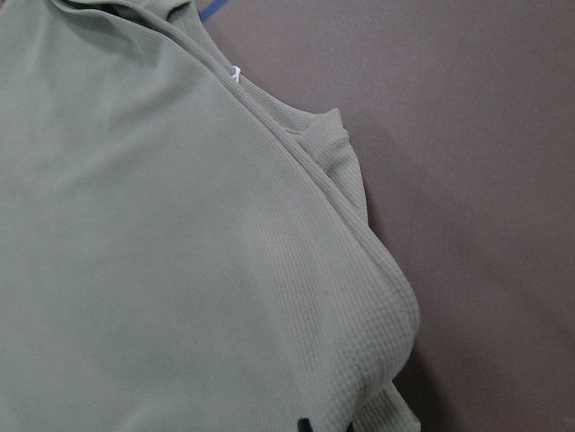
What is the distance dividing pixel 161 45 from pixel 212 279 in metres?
0.188

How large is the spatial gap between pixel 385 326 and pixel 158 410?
0.166 metres

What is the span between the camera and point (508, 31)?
0.239 m

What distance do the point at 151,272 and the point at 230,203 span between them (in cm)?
7.1

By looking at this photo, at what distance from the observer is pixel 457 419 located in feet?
0.656

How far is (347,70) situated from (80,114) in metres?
0.218

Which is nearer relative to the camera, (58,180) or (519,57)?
(519,57)

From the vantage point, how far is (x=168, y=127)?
0.304m

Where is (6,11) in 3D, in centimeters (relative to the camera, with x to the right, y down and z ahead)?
(-27.9, -20.4, 41.8)

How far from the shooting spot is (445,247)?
0.728ft

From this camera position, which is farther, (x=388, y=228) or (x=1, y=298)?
(x=1, y=298)

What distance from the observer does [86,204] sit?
31.5 centimetres

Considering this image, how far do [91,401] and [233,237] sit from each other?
0.140 meters

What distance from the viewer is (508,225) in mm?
214

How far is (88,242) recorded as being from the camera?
0.306m

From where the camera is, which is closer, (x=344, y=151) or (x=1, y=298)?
(x=344, y=151)

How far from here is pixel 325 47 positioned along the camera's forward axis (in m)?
0.278

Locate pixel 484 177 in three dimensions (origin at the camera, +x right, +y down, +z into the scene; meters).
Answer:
(0.105, -0.020, 0.224)

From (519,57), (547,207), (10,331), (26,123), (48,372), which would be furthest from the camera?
(26,123)

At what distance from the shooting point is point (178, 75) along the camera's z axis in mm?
311

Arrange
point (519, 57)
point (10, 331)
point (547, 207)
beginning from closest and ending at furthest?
1. point (547, 207)
2. point (519, 57)
3. point (10, 331)

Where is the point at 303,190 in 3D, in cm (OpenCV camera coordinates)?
(0.9, -1.5, 24.2)

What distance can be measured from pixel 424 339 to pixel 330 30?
0.201 meters
